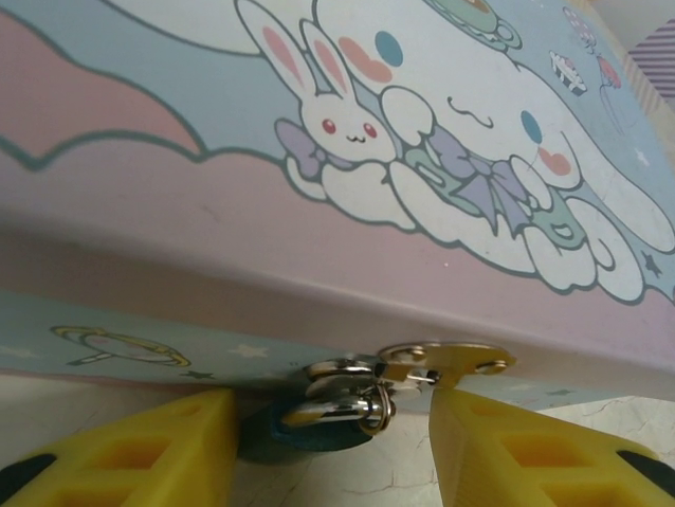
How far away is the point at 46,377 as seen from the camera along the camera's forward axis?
8.4 cm

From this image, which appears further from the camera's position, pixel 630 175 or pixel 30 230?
pixel 630 175

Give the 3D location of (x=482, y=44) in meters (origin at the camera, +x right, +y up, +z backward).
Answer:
(0.031, 0.045, -0.090)

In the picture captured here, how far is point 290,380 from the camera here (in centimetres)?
8.3

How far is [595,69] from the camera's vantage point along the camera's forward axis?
0.12 m

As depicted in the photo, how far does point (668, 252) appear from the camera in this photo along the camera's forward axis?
0.295 feet

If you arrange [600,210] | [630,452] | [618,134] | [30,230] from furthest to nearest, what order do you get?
[618,134] > [600,210] > [630,452] > [30,230]

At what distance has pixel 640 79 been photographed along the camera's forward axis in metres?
0.49

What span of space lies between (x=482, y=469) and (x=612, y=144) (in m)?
0.08

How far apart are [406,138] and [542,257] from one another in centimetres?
2.9

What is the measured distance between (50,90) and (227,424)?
0.07 m

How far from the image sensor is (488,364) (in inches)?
2.46

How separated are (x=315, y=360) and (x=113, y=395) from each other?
5.3 centimetres

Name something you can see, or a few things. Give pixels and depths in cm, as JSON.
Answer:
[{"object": "padlock", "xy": [283, 433], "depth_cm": 8.3}]

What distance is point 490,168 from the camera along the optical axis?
7.1 centimetres

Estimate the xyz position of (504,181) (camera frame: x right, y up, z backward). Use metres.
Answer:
(0.028, 0.012, -0.071)

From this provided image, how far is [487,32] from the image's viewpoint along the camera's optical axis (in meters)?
0.09

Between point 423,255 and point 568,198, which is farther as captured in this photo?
point 568,198
